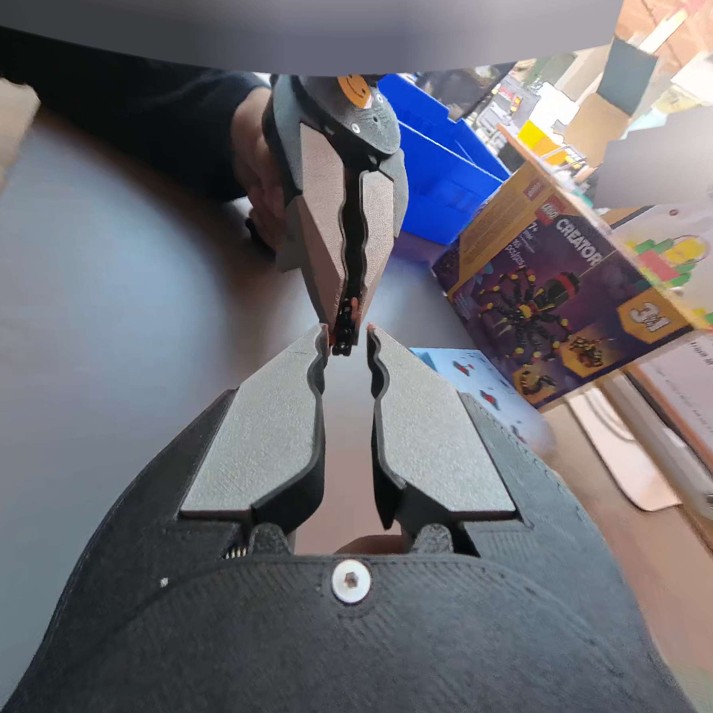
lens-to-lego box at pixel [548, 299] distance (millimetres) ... 290
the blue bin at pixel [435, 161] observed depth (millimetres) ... 340
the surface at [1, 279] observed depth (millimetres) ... 155
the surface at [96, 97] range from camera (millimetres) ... 222
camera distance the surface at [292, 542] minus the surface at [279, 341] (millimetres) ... -69
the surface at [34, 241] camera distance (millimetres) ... 174
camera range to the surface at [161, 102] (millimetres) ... 221
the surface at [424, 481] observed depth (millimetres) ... 69
